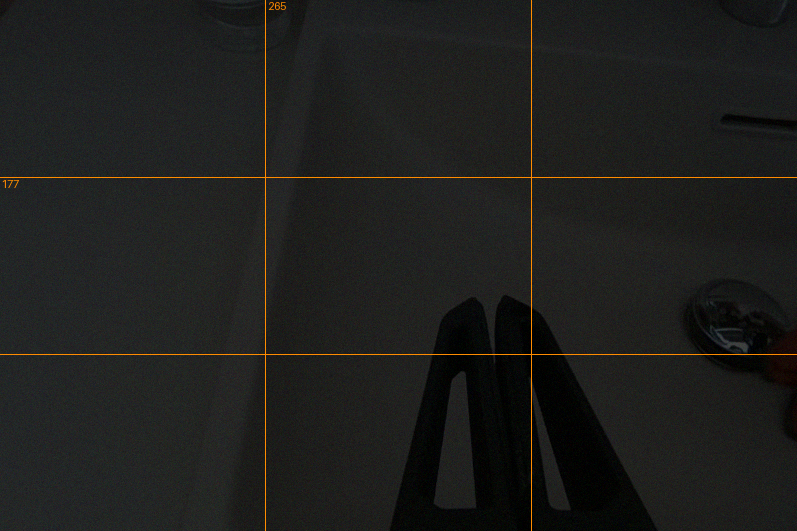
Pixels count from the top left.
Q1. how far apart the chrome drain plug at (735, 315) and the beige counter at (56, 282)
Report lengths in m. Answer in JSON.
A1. {"estimate_m": 0.420}

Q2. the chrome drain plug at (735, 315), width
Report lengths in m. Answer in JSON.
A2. {"estimate_m": 0.060}

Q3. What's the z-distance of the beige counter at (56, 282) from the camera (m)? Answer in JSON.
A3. {"estimate_m": 0.327}

